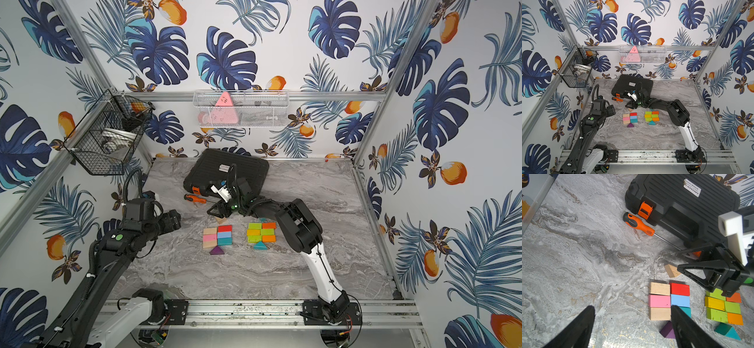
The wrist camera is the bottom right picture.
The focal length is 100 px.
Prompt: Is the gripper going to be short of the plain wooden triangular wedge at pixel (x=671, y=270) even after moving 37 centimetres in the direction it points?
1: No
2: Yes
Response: 1

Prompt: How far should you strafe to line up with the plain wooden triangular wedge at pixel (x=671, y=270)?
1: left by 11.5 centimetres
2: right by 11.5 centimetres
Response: 2

